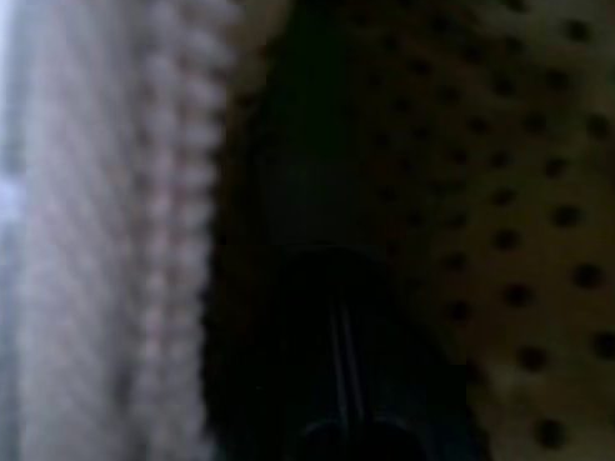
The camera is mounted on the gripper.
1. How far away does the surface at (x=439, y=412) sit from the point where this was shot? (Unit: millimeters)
59 millimeters
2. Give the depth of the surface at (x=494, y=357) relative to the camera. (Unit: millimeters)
77 millimeters
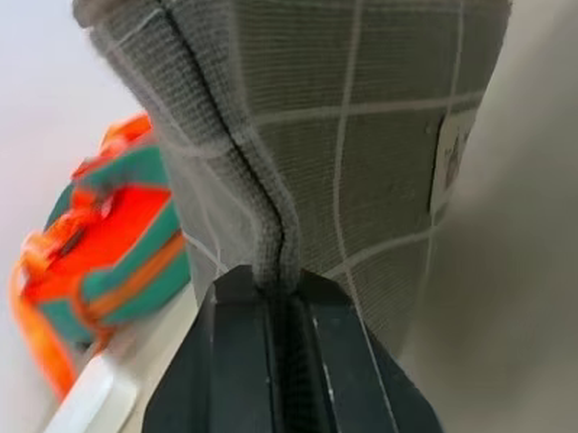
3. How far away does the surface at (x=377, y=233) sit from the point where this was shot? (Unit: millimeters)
133 millimeters
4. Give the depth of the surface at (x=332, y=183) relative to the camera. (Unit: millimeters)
109 millimeters
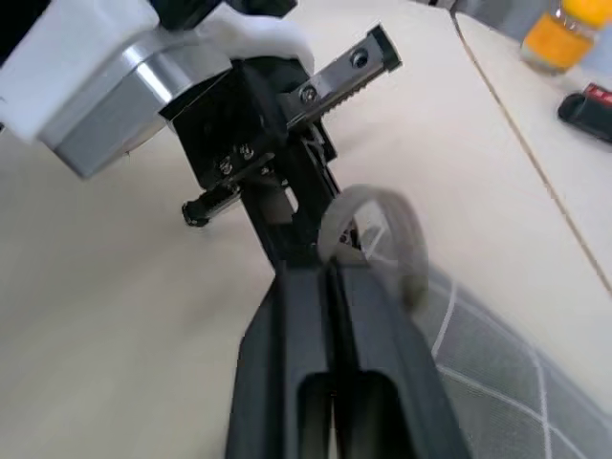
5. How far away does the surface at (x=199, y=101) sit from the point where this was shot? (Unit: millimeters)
120 millimeters
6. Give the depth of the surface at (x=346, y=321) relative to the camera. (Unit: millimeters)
66 millimeters
